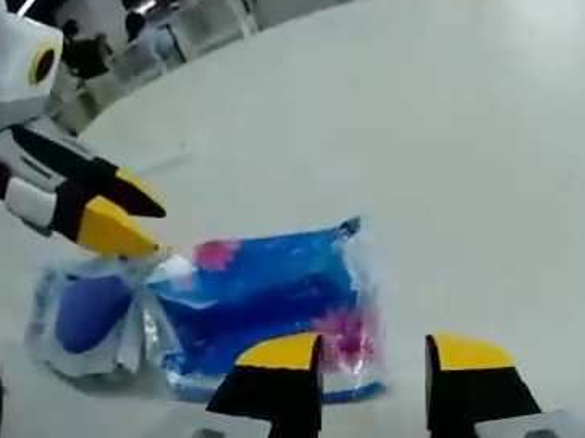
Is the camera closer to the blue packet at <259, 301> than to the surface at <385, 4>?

yes

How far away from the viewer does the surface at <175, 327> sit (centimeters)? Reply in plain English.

The depth of the surface at <175, 327> is 19.1 centimeters.

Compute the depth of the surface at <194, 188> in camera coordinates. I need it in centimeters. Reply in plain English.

The z-distance from the camera to the surface at <194, 188> is 33.5 centimeters.

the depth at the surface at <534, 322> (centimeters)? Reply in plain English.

Measured from the camera, the surface at <534, 322> is 12.3 centimeters away.

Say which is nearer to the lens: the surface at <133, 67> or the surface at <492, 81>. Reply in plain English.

Between the surface at <492, 81> and the surface at <133, 67>, the nearer to the camera turns out to be the surface at <492, 81>.

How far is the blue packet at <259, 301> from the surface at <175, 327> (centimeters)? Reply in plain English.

The Euclidean distance from the blue packet at <259, 301> to the surface at <175, 327> measures 6.7 centimeters.

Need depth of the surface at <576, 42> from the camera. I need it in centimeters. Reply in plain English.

The surface at <576, 42> has a depth from the camera of 25.1 centimeters.

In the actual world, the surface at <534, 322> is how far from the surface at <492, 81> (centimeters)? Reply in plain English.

A straight line from the surface at <534, 322> to the surface at <492, 81> would be 23.8 centimeters long.

